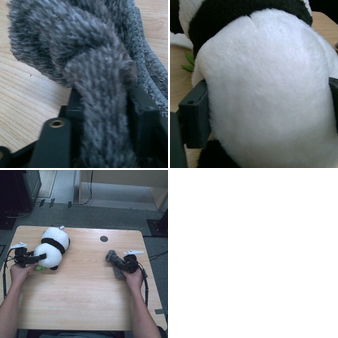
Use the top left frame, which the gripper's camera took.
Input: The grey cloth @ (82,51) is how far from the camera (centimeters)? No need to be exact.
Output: about 8 centimeters
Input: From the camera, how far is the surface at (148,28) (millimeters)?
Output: about 150 millimeters
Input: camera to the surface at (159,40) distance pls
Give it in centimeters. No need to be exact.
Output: about 14 centimeters
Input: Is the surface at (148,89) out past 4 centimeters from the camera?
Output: yep
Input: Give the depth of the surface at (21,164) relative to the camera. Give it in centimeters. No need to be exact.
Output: about 6 centimeters
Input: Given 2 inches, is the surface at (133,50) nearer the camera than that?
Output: nope
